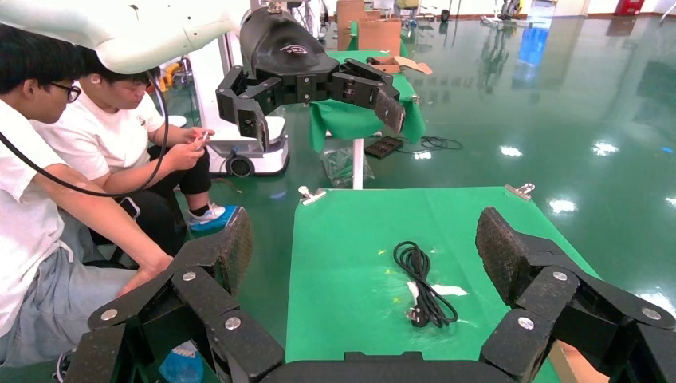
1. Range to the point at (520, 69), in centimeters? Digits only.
393.3
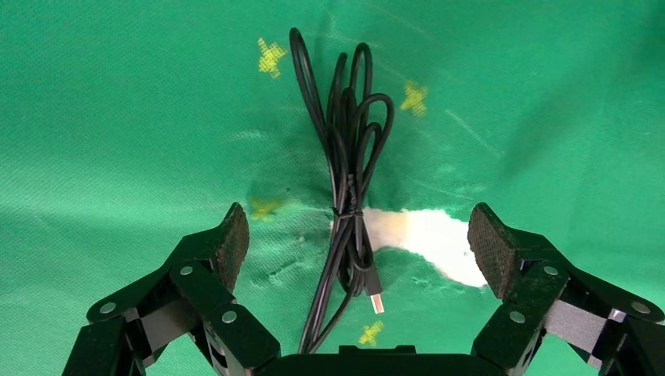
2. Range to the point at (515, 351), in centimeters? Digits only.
7.1
